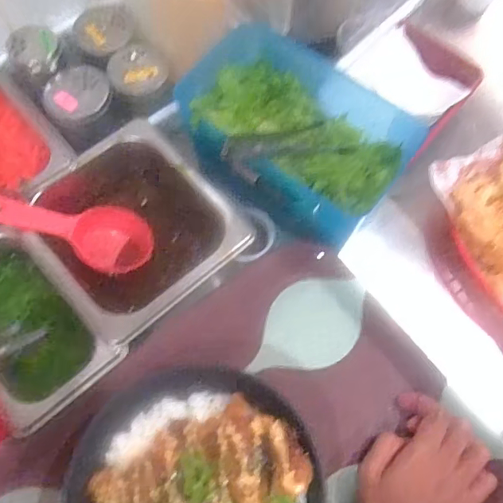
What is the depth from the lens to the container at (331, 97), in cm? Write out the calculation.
Edge pixels: (177, 82), (361, 219)
Physical size across the view: about 22.9 cm
Apparent size = sqrt((361 - 177)^2 + (219 - 82)^2) = 229 px
Focal length: about 530 px
Distance = focal length * physical size / apparent size = 530 * 22.9 / 229 = 53.0 cm
